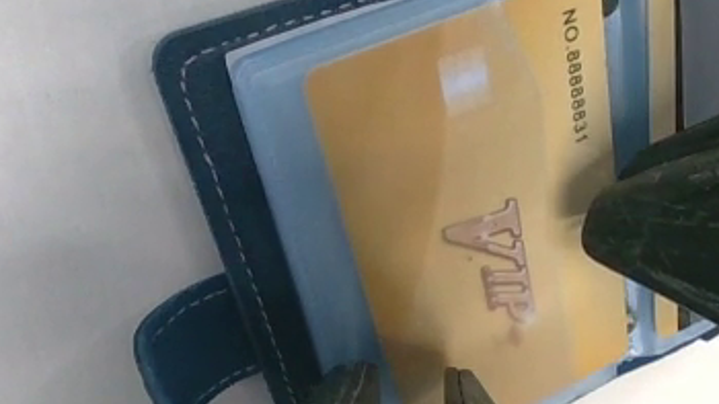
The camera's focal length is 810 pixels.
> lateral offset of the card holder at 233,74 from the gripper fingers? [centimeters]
left by 2.5
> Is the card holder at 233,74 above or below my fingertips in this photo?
above
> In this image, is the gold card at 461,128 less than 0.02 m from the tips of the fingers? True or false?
false
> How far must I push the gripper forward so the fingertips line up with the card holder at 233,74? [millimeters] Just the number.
16
